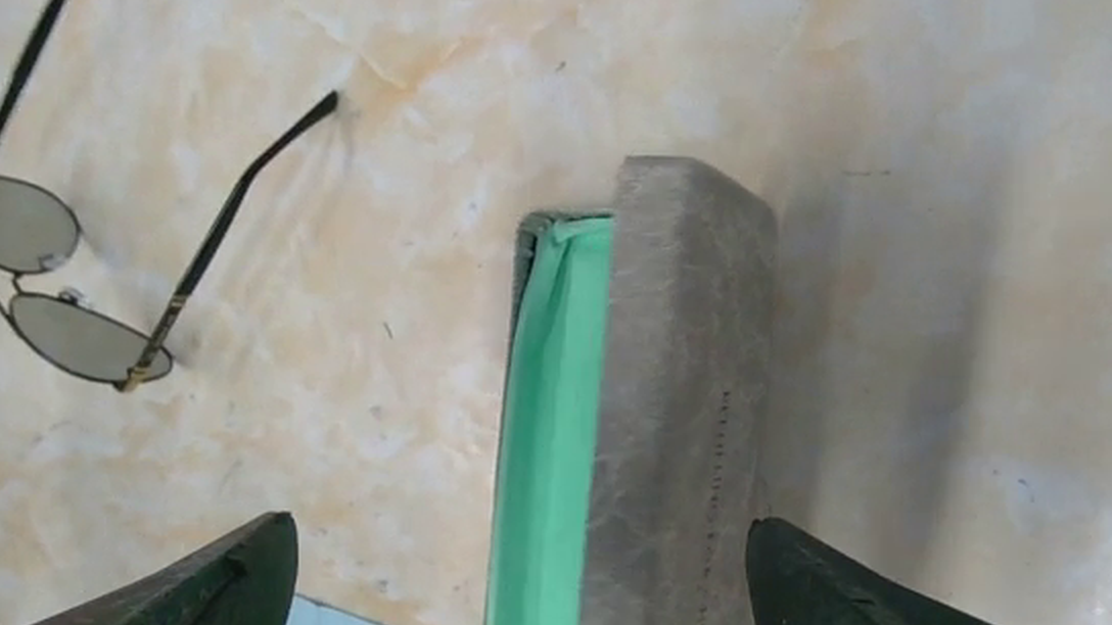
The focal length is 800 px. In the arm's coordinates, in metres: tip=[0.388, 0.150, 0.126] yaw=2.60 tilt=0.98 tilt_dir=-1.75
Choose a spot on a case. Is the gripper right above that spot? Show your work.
Case: at (677, 536)
Going straight down, the gripper lands at: (580, 515)
Gap right in the picture ≈ 0.018 m
Gap up in the picture ≈ -0.004 m
Picture right, in the arm's axes = (cos(yaw), sin(yaw)) = (cos(2.60), sin(2.60)) = (-0.857, 0.516)
Picture up, in the arm's axes = (-sin(yaw), cos(yaw)) = (-0.516, -0.857)
Move = gap right × picture right + gap up × picture up = 0.018 × (-0.857, 0.516) + (-0.004) × (-0.516, -0.857) = (-0.013, 0.013) m
Goal = tip + move = (0.388, 0.150) + (-0.013, 0.013) = (0.375, 0.163) m
Distance to move = √((-0.013)² + 0.013²) = 0.018 m
Lined up (within 0.02 m)? 0.018 < 0.02, so yes
